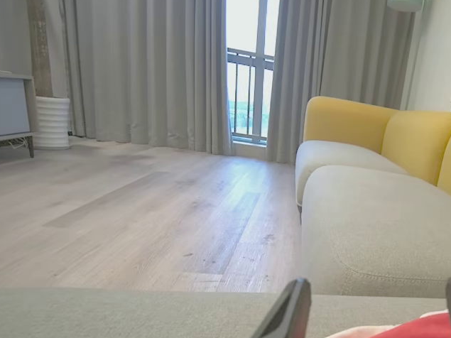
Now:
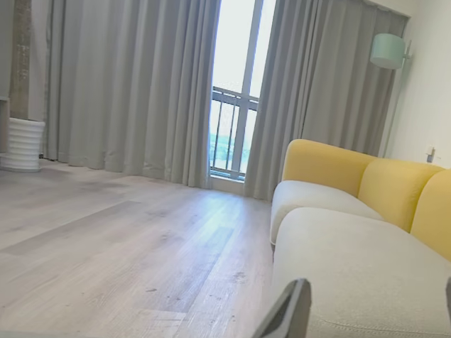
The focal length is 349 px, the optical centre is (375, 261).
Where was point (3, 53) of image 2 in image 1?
[21, 31]
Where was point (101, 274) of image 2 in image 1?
[139, 242]
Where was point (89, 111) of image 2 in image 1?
[109, 84]
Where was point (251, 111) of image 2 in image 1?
[267, 71]
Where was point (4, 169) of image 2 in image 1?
[37, 148]
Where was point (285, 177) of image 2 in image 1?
[306, 137]
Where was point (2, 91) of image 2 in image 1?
[25, 70]
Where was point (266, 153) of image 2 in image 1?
[286, 114]
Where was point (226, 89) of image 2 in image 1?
[241, 49]
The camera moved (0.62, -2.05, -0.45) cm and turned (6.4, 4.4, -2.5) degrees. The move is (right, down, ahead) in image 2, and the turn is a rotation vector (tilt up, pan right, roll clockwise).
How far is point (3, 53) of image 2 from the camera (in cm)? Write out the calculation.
Same point in image 1: (21, 31)
Lens distortion: too large to triangulate
Depth by eye ≈ 215.0 cm
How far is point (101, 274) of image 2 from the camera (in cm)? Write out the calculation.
Same point in image 1: (139, 242)
Lens distortion: too large to triangulate
Depth by eye ≈ 123.4 cm
